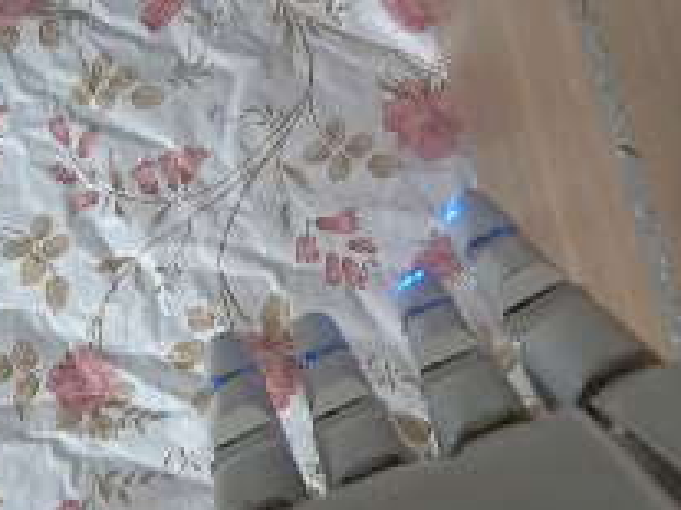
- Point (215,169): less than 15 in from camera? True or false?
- False.
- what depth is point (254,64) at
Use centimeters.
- Depth: 56.6 cm.
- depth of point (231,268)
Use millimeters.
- About 534 mm from the camera.
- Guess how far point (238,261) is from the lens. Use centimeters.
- Depth: 53.5 cm.
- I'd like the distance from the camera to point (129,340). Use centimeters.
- Its depth is about 52.7 cm.
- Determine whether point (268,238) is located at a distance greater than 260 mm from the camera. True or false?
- True.
